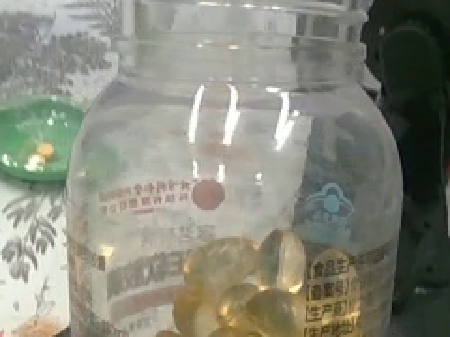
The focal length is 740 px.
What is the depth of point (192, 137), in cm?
9.1
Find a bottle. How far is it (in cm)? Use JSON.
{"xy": [235, 195], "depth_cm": 9.1}
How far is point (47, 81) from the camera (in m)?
0.511
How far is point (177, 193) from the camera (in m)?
0.091
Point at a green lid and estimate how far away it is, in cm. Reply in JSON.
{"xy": [27, 139], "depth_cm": 44.5}
